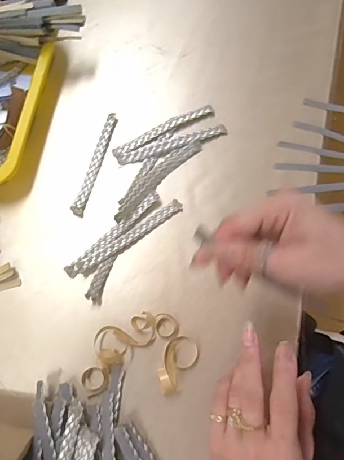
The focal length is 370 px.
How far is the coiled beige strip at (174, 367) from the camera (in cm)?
36.6
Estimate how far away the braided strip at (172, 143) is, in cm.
44.3
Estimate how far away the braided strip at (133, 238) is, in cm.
41.7
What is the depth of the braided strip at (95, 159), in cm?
44.8
